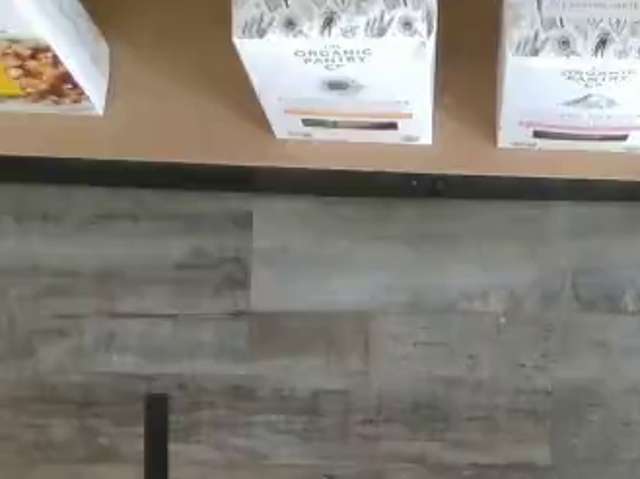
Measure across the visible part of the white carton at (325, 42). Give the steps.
Actual size ≈ 12.3 cm
Endpoints: (234, 40), (434, 45)
Apparent size = √((434 - 234)² + (45 - 40)²) = 200 px
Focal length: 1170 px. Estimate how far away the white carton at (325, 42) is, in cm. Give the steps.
Distance from the camera = focal length · actual size / apparent size = 1170 · 12.3 / 200 = 72.0 cm
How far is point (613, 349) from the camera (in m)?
0.954
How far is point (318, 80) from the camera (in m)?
0.779
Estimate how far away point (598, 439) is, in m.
0.945
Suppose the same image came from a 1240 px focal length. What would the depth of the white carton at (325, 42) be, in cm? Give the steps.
Distance from the camera = focal length · actual size / apparent size = 1240 · 12.3 / 200 = 76.3 cm
